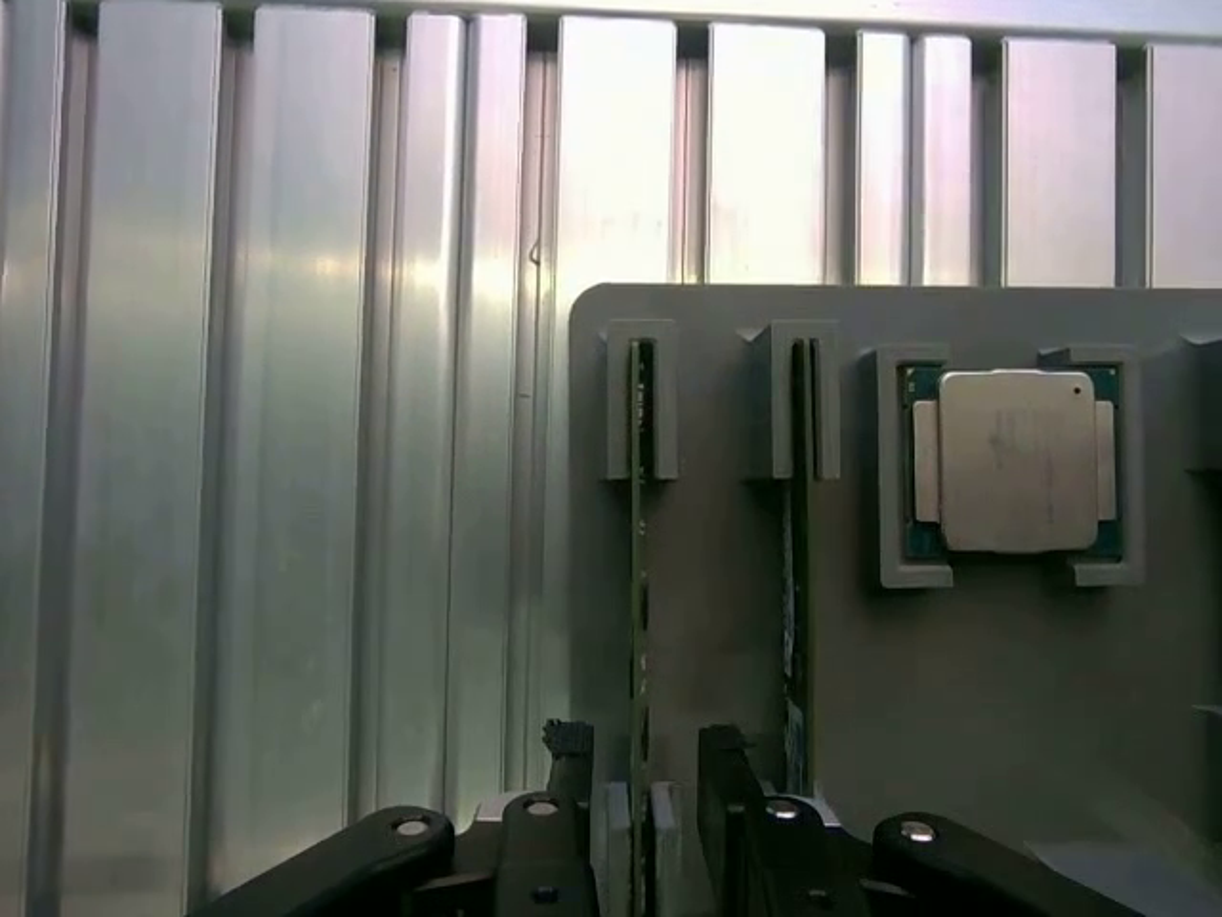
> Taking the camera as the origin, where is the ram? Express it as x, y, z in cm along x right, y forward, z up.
(0.7, 17.0, -3.3)
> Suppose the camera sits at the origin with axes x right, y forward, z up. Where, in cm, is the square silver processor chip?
(9.5, 17.5, 0.1)
